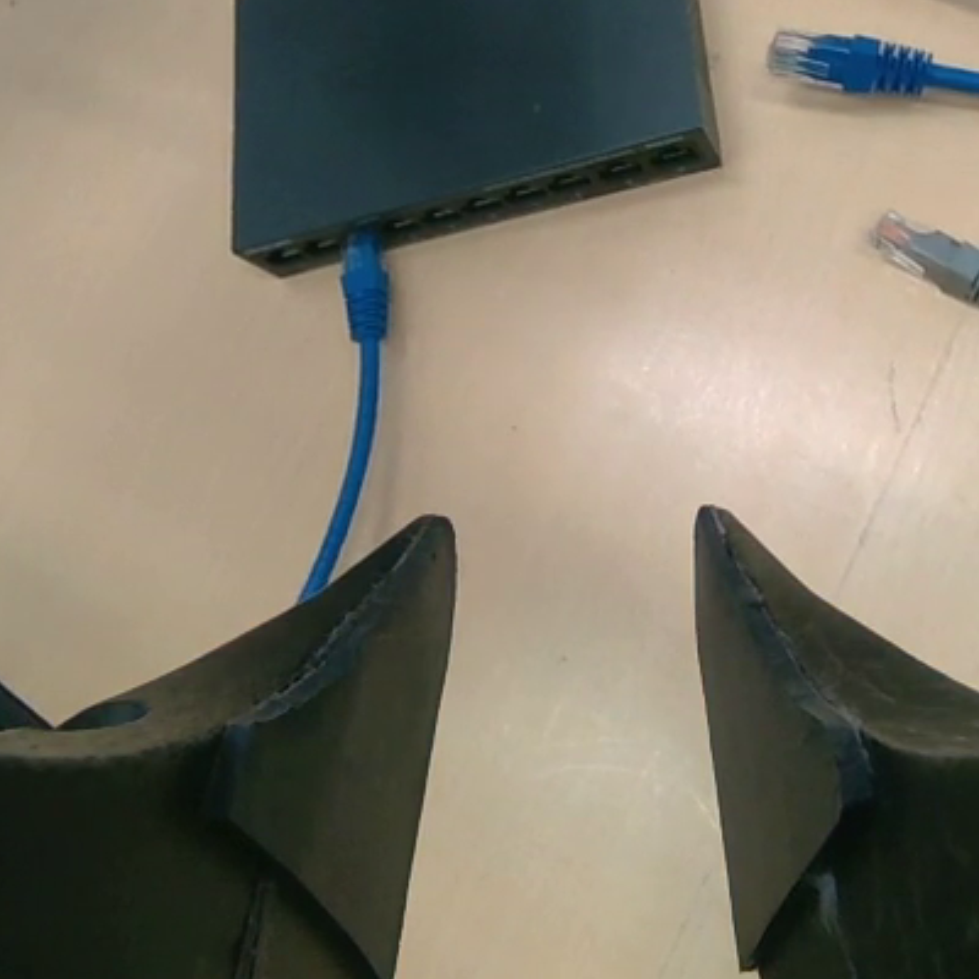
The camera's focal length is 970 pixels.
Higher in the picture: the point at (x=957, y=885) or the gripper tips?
In the picture, the gripper tips appear higher than the point at (x=957, y=885).
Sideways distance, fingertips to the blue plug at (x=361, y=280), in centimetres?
Around 7 centimetres left.
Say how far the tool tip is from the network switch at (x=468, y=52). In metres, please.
0.20 metres from the fingertips.
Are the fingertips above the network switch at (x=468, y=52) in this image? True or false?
False.
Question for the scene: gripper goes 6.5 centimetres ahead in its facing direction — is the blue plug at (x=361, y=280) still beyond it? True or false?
true
